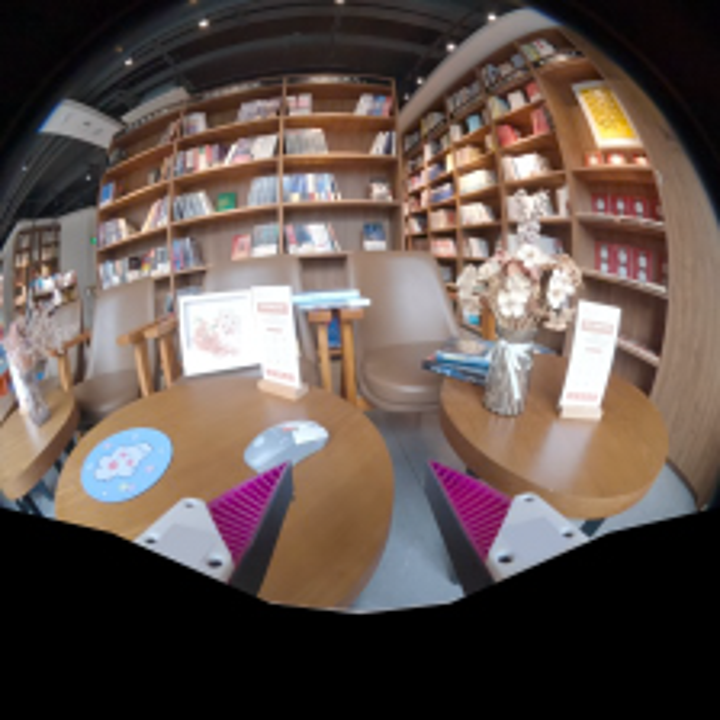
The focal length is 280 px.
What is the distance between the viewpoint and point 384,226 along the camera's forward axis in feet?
6.580

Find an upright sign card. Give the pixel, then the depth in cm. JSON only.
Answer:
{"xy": [589, 355], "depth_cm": 37.9}

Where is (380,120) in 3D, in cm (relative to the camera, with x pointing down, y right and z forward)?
(-183.3, 15.9, 156.1)

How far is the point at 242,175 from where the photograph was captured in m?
1.674

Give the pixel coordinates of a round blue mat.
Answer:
[130, 464]

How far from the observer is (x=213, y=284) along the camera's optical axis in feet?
3.447

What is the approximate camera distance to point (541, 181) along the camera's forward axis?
145.3 centimetres

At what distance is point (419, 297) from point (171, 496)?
1.158 m

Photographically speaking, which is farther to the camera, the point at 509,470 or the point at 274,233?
the point at 274,233

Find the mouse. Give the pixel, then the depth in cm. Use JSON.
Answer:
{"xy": [284, 445], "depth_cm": 34.8}

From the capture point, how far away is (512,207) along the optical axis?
1863 millimetres

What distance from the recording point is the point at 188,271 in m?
1.732

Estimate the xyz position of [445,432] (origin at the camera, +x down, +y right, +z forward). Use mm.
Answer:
(132, 152, 478)

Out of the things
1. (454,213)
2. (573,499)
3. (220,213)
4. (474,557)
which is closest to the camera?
(474,557)

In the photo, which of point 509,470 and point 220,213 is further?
point 220,213

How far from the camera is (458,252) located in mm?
2991

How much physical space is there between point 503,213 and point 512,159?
544mm

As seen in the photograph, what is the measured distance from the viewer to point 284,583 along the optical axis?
18.7 cm

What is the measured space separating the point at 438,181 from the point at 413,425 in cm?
314.0

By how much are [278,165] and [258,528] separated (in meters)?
2.139
